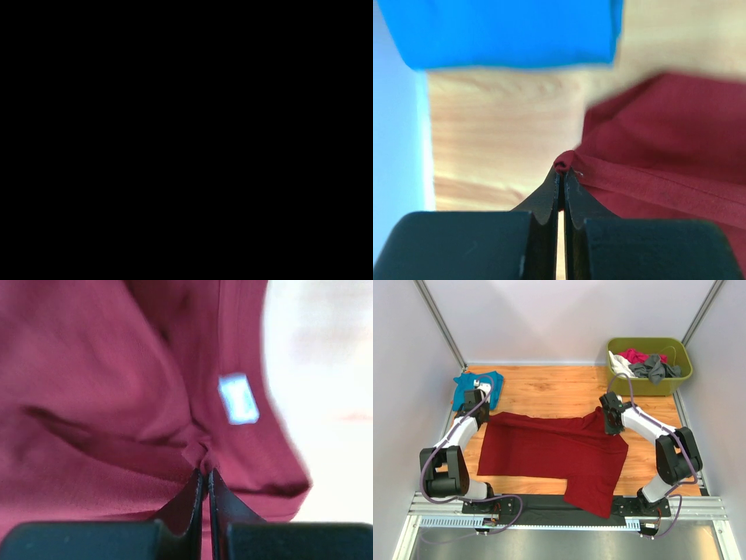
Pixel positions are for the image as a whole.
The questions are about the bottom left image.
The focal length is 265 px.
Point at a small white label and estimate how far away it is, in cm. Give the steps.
Location: (237, 399)
Opposite edges: (224, 404), (252, 395)
Size in the image = √((252 - 224)² + (404 - 395)²) = 29 px
Real size ≈ 1.8 cm
Distance from the camera = focal length · real size / size in the image = 265 · 1.8 / 29 = 16.4 cm
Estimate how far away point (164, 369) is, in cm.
15.3
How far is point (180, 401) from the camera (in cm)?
16.2
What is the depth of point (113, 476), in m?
0.177
